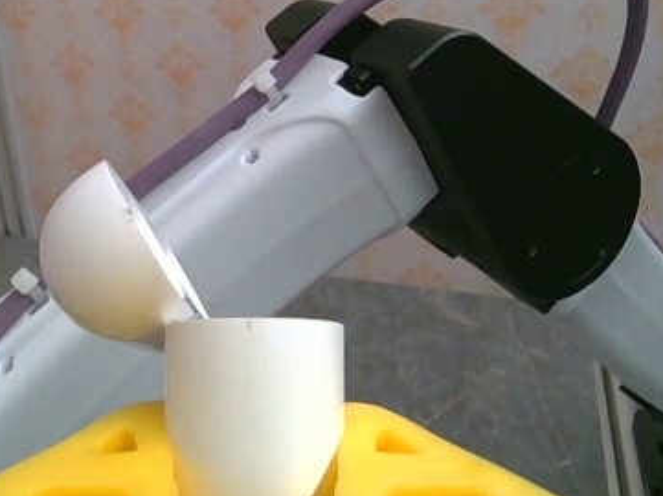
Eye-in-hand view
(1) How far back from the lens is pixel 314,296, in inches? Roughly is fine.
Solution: Depth: 30 inches.
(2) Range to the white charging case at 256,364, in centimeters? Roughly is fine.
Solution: About 8 centimeters from the camera.
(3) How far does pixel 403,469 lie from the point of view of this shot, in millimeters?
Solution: Its depth is about 76 millimeters.
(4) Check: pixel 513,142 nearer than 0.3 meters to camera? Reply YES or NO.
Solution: YES
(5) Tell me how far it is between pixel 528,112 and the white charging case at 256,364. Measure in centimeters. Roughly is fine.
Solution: I get 17 centimeters.
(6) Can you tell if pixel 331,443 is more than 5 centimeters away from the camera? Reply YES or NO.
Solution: YES
